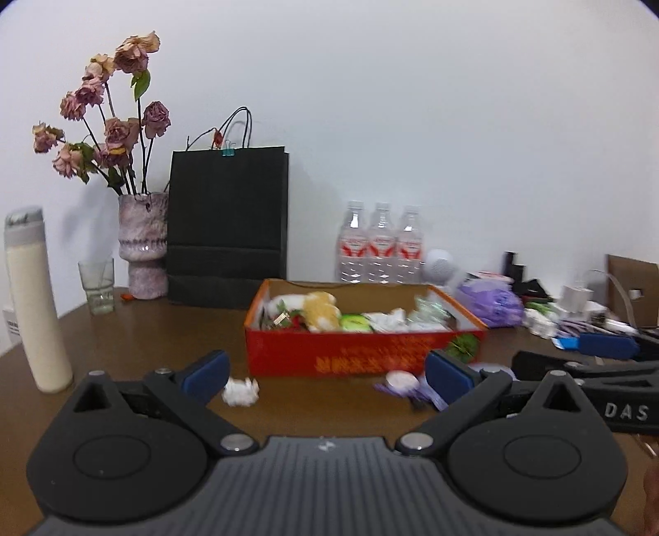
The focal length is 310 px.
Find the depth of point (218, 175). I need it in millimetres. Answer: 554 mm
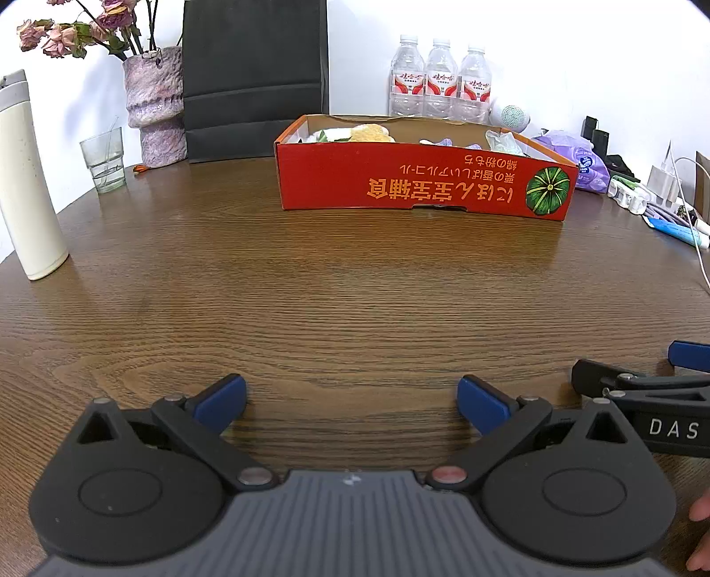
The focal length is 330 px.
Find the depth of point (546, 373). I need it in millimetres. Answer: 159 mm
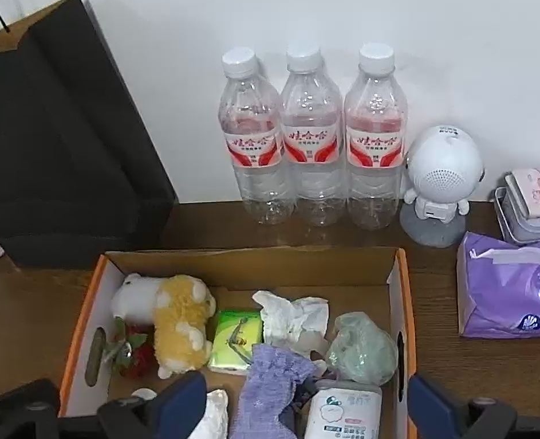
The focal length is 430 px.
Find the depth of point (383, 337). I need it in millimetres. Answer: 354 mm
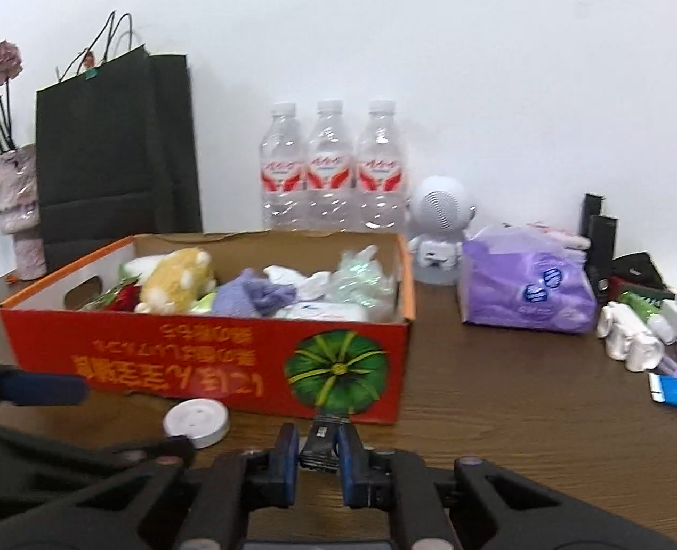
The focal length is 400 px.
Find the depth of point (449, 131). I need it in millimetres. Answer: 491 mm
